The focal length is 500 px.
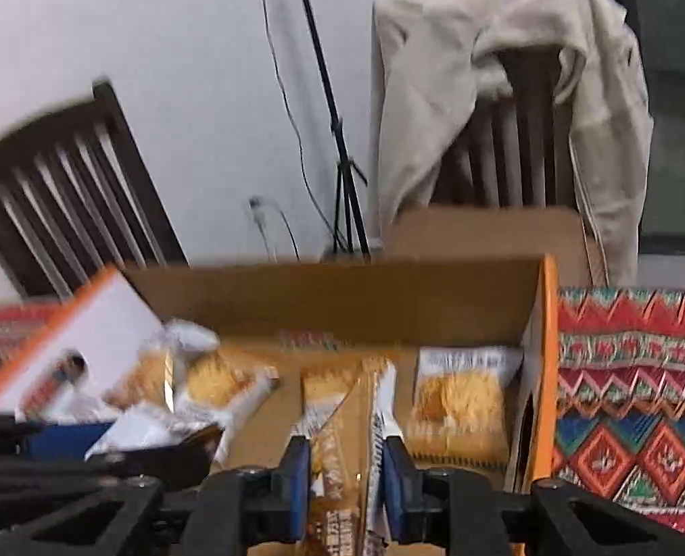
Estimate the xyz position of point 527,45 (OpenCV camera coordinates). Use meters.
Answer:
(0.326, -0.423, 0.789)

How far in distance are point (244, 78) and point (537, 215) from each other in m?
0.894

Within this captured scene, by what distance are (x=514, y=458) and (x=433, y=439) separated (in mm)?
44

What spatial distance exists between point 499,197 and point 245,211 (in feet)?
2.366

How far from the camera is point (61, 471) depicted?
12.6 cm

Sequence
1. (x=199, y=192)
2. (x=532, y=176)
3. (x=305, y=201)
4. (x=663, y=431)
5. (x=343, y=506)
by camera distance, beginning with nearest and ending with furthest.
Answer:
(x=343, y=506) < (x=663, y=431) < (x=532, y=176) < (x=199, y=192) < (x=305, y=201)

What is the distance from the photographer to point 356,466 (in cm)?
11.6

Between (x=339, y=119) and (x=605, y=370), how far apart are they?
139.7cm

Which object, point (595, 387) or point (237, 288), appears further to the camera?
point (237, 288)

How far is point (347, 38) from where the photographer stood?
4.642 ft

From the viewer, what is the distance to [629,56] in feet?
2.360

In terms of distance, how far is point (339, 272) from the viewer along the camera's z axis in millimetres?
307

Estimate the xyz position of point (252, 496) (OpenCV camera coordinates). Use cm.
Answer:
(-1.8, 4.3, 9.2)

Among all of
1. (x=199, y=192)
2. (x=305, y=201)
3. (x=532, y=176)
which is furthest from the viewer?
(x=305, y=201)

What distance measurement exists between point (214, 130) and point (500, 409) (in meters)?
1.174

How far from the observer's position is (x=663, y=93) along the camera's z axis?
1.368m

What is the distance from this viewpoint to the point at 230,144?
1307 mm

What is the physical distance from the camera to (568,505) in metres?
0.076

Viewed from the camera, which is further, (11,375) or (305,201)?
(305,201)

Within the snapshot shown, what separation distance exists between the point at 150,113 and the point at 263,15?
573 millimetres

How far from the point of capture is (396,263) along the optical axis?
289 millimetres

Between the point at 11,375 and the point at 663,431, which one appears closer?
the point at 663,431

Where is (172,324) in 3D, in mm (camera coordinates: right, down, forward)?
(-131, 34, 371)
